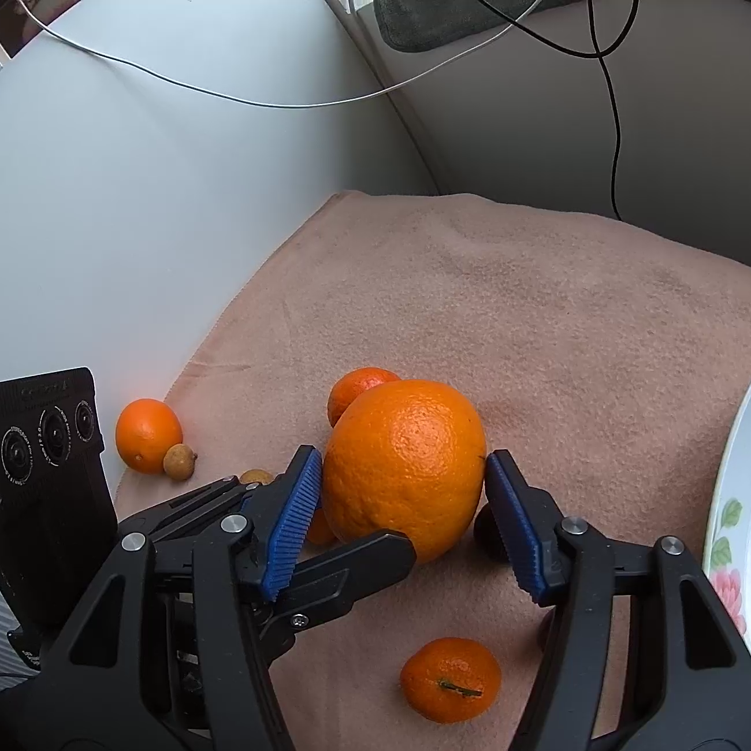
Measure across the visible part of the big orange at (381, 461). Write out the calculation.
True size: about 5.3 cm
Edge pixels: (325, 449), (482, 483)
Apparent size = sqrt((482 - 325)^2 + (483 - 449)^2) = 161 px
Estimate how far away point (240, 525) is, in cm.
7.2
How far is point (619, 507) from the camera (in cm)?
11.2
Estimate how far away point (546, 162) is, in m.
0.304
